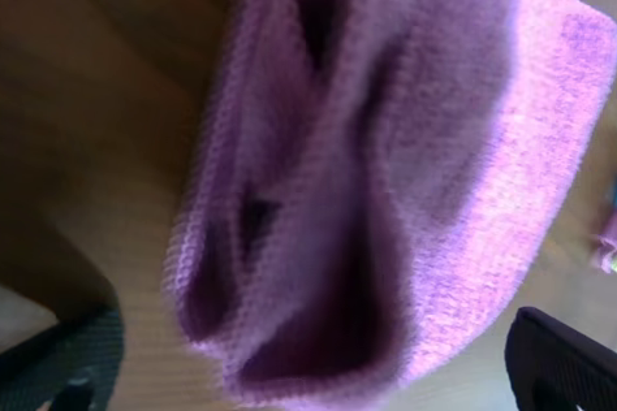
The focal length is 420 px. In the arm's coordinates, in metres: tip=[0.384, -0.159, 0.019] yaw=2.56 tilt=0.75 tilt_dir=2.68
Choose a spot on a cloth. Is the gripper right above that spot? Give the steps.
Cloth: at (417, 70)
Where the gripper would land: (304, 327)
Gap right in the image ≈ 0.014 m
Gap up in the image ≈ 0.057 m
Image right, in the arm's axes = (cos(yaw), sin(yaw)) = (cos(2.56), sin(2.56)) = (-0.836, 0.549)
Image up, in the arm's axes = (-sin(yaw), cos(yaw)) = (-0.549, -0.836)
Move = gap right * image right + gap up * image up = 0.014 * (-0.836, 0.549) + 0.057 * (-0.549, -0.836) = (-0.043, -0.040) m
Goal = tip + move = (0.384, -0.159) + (-0.043, -0.040) = (0.341, -0.199) m
Length of the move = sqrt((-0.043)^2 + (-0.040)^2) = 0.059 m
Lined up (within 0.02 m)? 0.059 >= 0.02, so no
